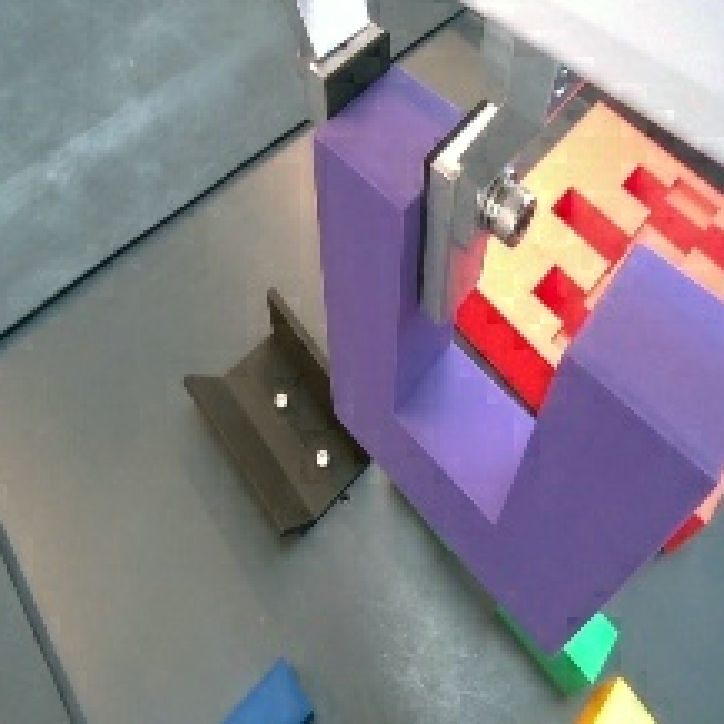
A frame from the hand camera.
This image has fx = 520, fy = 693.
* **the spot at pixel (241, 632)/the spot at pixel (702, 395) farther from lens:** The spot at pixel (241, 632).
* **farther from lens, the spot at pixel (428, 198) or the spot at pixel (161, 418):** The spot at pixel (161, 418).
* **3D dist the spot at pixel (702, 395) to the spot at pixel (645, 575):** 33.7 cm.
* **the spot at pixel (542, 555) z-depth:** 13.7 cm.
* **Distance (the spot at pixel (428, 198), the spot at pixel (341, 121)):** 2.8 cm.
